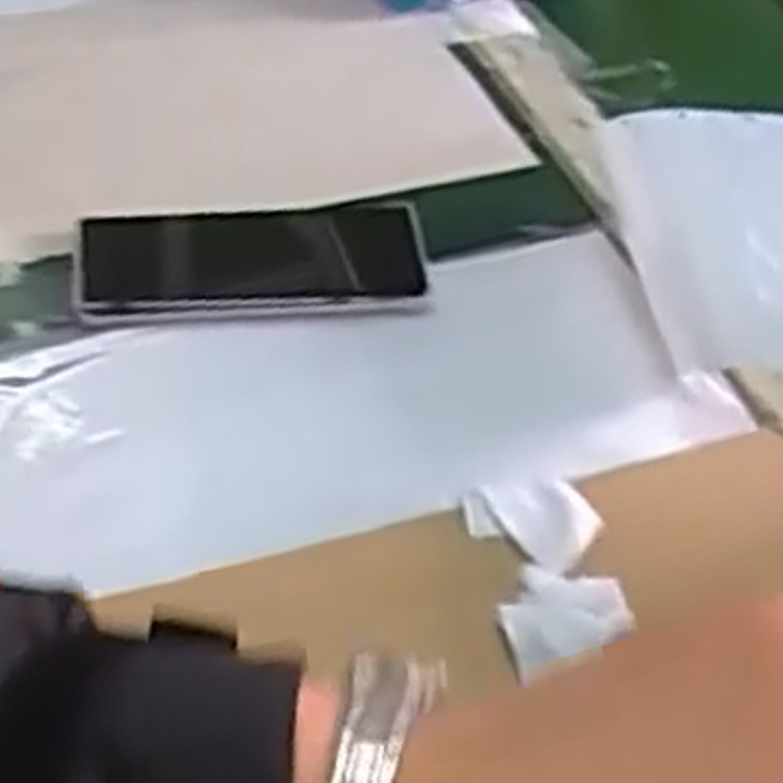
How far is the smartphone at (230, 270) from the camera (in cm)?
69.3
